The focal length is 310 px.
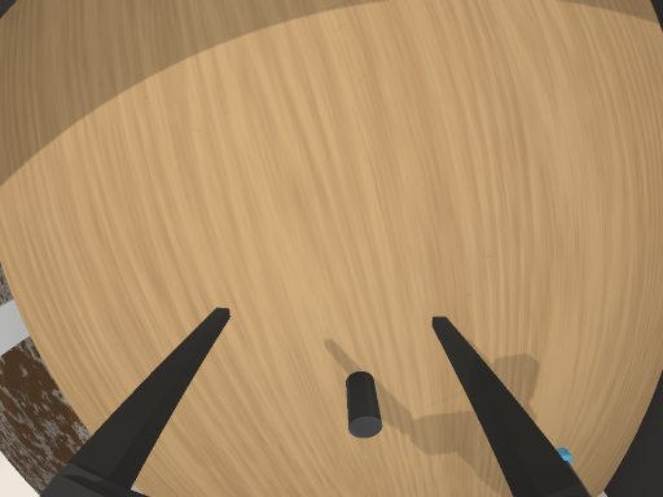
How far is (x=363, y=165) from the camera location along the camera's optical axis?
0.215 m

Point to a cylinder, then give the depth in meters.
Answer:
(363, 405), 0.214 meters

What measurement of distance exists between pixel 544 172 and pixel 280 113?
21.9cm

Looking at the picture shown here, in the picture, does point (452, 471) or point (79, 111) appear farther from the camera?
point (452, 471)

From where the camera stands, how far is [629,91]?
0.187 m

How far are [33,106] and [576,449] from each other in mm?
861

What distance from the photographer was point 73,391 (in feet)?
0.917

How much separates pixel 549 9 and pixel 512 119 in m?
0.133

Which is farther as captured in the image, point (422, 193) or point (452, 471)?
point (452, 471)

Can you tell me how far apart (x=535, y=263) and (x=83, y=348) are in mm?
472

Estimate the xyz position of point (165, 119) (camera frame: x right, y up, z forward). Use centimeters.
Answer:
(-13.0, 10.1, 20.5)

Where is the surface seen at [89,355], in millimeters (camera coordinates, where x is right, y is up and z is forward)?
(-273, -121, 262)

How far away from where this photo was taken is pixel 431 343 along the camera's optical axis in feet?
0.825

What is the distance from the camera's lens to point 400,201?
0.222 metres

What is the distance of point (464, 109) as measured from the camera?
203 mm

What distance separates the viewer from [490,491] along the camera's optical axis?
12.74 inches

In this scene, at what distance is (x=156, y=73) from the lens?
19.5cm
